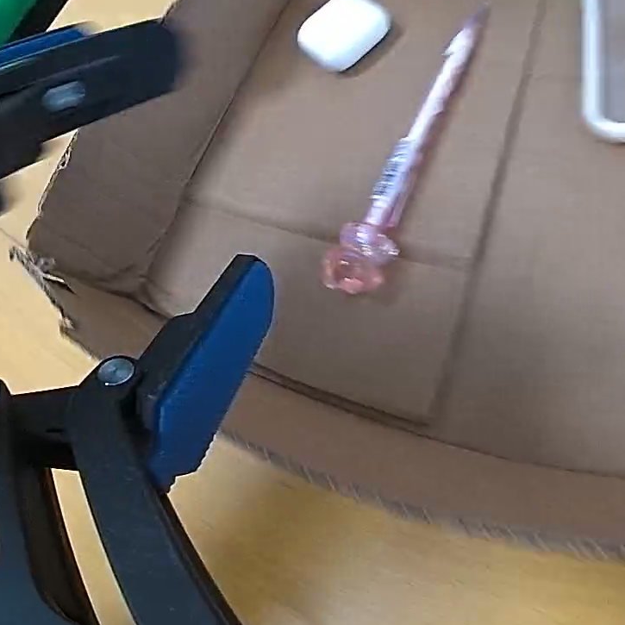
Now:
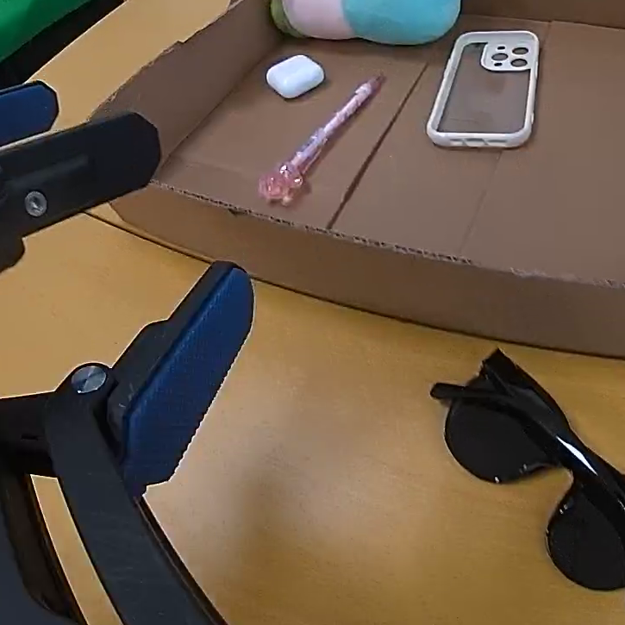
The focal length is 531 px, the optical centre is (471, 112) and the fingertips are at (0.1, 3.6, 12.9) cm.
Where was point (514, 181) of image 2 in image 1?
out of view
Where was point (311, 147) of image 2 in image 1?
[397, 178]
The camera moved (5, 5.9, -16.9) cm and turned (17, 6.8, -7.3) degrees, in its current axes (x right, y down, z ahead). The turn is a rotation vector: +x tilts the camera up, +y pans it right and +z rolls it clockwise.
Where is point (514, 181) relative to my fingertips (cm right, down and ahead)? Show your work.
In image 1: out of view, so can't triangulate
Depth by eye: about 35.2 cm
Right of the camera = (x - centre x) * depth / focal length = (514 - 471) * 35.2 / 531 = 2.9 cm
Down from the camera = (y - centre y) * depth / focal length = (181 - 112) * 35.2 / 531 = 4.6 cm
From the fingertips = (right, down, depth) - fingertips = (2.9, 4.6, 35.2) - (0.1, 3.6, 12.9) = (2.8, 1.0, 22.3) cm
Between the fingers? no
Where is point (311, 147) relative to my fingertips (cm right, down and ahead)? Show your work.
In image 1: (397, 178)
Lens distortion: small
Without the rotation = (397, 178) rotated by (-17, -6.8, 7.3) degrees = (302, 337)
Shift in y = 337 - 147 = 190 px
Pixels from centre = 337 - 112 = 225 px
Depth = (focal length * move down - pixels from centre * move ahead) / shift = (531 * 5.9 - 225 * (-16.9)) / 190 = (3132.9 - (-3802.5)) / 190 = 6935.4 / 190 = 36.5 cm
Right of the camera: about -11.4 cm
Down from the camera: about 2.5 cm
From the fingertips = (right, down, depth) - fingertips = (-11.4, 2.5, 36.5) - (0.1, 3.6, 12.9) = (-11.5, -1.1, 23.6) cm
Between the fingers? no
